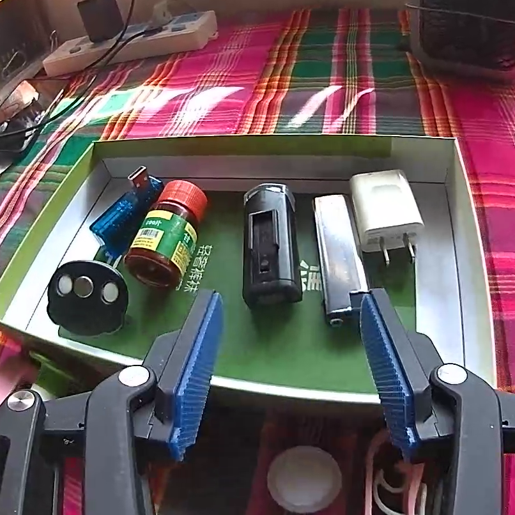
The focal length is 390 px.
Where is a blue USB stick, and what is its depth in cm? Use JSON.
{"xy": [118, 214], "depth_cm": 21.7}
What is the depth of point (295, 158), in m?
0.23
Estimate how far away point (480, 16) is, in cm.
27.5
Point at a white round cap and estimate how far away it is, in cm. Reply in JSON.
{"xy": [303, 478], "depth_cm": 11.7}
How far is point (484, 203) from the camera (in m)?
0.22
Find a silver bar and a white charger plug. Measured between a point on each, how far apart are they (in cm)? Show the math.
Silver bar: at (338, 259), depth ~ 19.2 cm
White charger plug: at (383, 211), depth ~ 19.6 cm
Offset in the image plane ~ 3.3 cm
Depth offset = 19.6 - 19.2 = 0.4 cm
Distance = sqrt(offset in the image plane**2 + depth offset**2) = sqrt(3.3**2 + 0.4**2) = 3.3 cm
